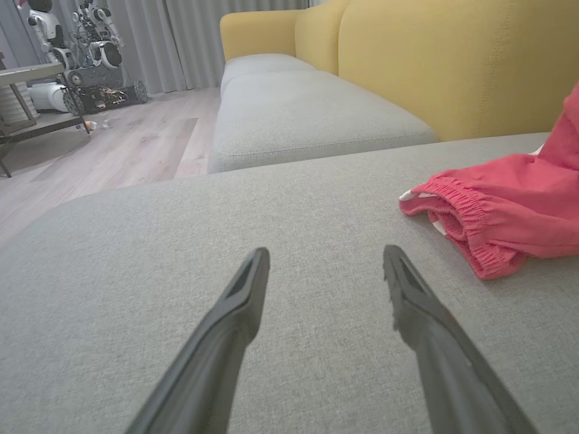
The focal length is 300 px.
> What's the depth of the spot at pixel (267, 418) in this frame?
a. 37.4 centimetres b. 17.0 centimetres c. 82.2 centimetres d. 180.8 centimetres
b
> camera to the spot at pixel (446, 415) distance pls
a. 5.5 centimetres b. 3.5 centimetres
a
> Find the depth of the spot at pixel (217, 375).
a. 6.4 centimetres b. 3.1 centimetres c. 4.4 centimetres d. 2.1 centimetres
a
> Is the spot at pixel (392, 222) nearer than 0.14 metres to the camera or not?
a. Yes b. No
b
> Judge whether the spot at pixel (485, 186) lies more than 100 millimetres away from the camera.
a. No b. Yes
b
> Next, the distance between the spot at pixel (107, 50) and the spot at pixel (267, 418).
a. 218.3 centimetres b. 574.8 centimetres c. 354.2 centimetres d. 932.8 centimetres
c
